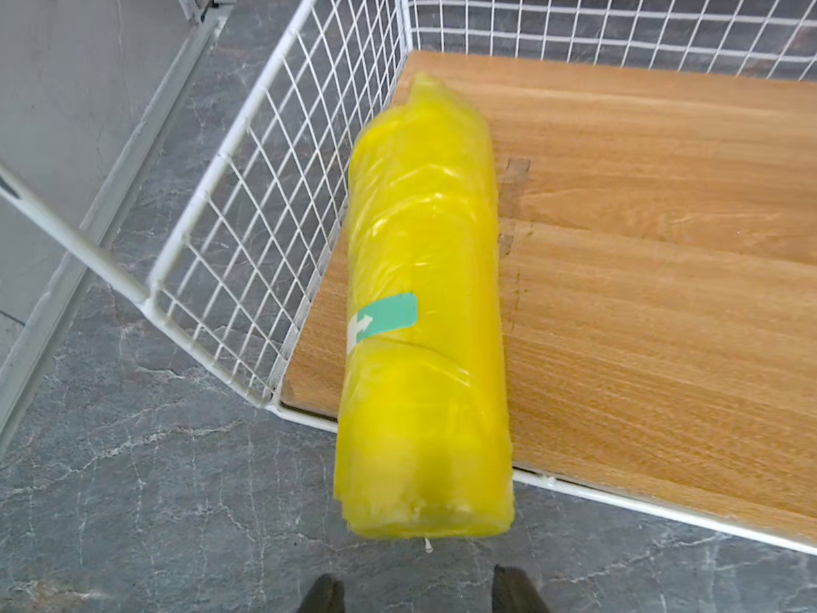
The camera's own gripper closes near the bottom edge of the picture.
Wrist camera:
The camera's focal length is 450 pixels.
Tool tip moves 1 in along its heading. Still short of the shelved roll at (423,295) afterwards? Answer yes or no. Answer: Yes.
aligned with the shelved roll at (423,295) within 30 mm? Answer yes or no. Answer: No.
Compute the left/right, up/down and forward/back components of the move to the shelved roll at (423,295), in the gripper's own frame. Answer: Right by 0.1 in, up by 1.7 in, forward by 2.1 in.
